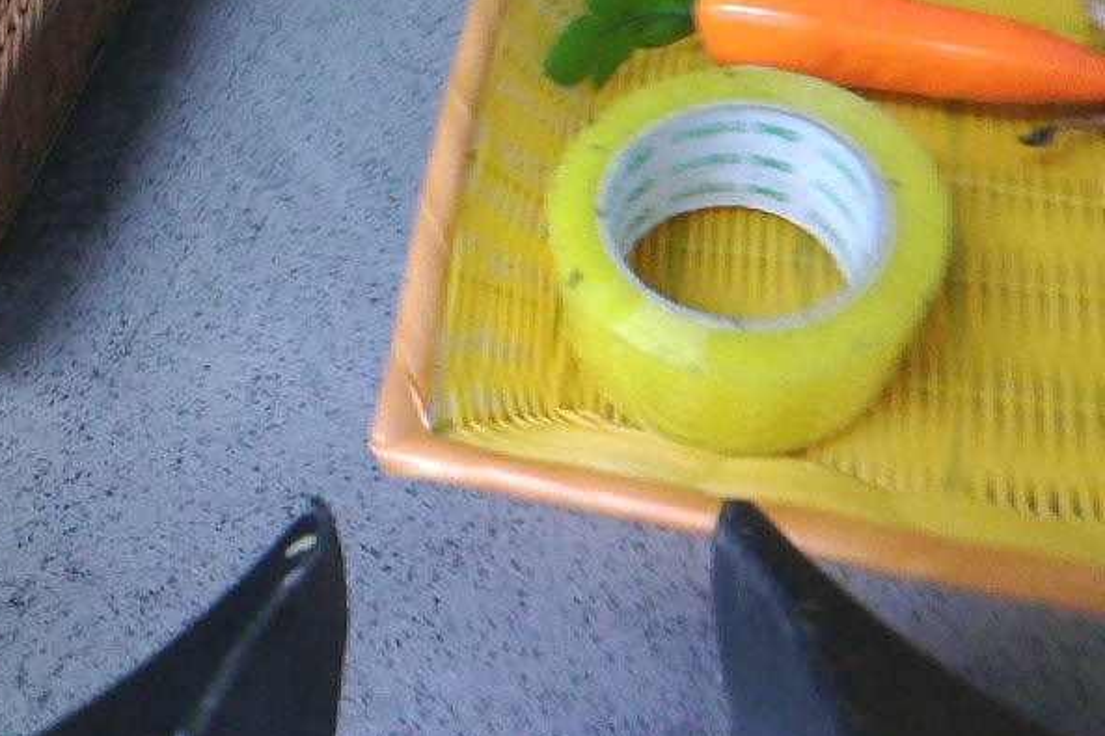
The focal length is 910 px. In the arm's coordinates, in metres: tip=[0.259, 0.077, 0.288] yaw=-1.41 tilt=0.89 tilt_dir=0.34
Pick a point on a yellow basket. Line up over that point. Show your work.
Yellow basket: pixel (969, 477)
Where the gripper would land: (655, 719)
Gap right in the picture ≈ 0.100 m
Gap up in the picture ≈ 0.061 m
Picture right, in the arm's axes = (cos(yaw), sin(yaw)) = (cos(-1.41), sin(-1.41)) = (0.160, -0.987)
Picture up, in the arm's axes = (-sin(yaw), cos(yaw)) = (0.987, 0.160)
Move = gap right × picture right + gap up × picture up = 0.100 × (0.160, -0.987) + 0.061 × (0.987, 0.160) = (0.076, -0.089) m
New position = tip + move = (0.259, 0.077) + (0.076, -0.089) = (0.335, -0.012) m
Length of the move = √(0.076² + (-0.089)²) = 0.117 m
Already lined up (within 0.02 m)? 0.117 ≥ 0.02, so no
